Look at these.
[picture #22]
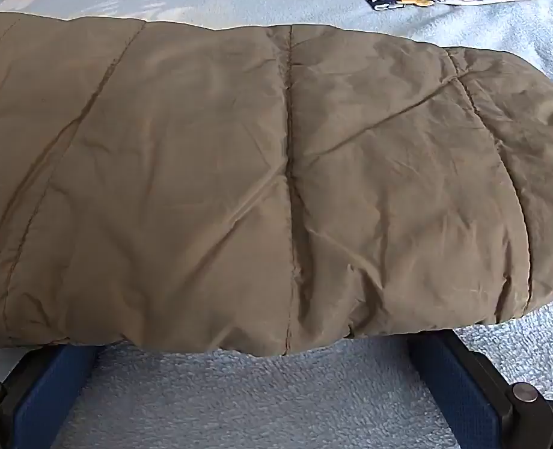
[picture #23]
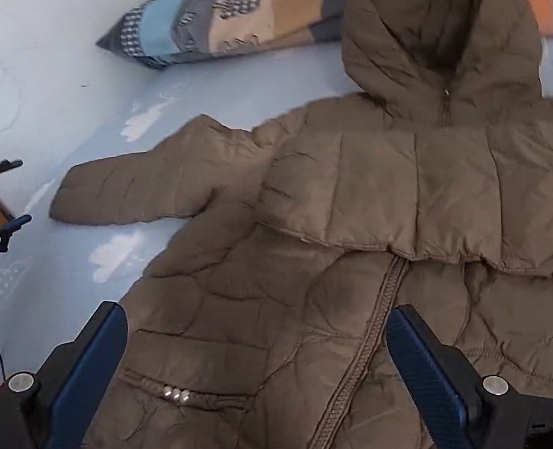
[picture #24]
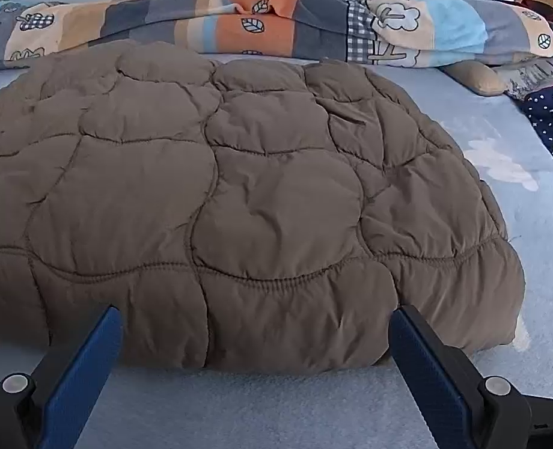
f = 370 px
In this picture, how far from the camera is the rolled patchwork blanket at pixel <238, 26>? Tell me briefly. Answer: Around 651 mm.
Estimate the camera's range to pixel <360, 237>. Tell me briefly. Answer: Looks like 176 mm.
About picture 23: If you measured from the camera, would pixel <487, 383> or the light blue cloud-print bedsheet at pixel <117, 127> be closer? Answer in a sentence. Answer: Pixel <487, 383> is closest.
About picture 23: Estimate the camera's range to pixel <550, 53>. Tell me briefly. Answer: 419 mm or so.
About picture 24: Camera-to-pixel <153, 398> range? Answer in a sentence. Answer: It's roughly 185 mm from the lens.
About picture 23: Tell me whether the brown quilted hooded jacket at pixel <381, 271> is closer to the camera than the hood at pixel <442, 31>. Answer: yes
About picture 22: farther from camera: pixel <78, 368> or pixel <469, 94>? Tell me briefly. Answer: Probably pixel <469, 94>.
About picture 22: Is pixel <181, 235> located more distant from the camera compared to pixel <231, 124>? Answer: no
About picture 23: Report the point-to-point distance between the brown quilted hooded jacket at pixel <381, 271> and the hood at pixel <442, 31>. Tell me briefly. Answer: About 371 mm.
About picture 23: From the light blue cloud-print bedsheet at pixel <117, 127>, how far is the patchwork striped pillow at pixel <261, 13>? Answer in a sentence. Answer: It's about 436 mm.
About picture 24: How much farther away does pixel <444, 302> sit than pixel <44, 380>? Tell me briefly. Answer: About 103 mm further away.
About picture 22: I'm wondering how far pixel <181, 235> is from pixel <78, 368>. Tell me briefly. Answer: roughly 48 mm
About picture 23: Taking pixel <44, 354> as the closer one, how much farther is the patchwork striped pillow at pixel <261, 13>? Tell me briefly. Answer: About 314 mm.
